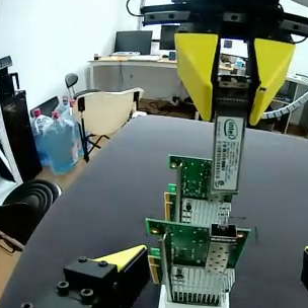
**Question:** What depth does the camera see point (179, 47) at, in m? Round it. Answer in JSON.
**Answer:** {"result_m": 0.13}

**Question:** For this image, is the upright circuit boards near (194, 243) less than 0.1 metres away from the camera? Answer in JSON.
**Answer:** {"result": false}

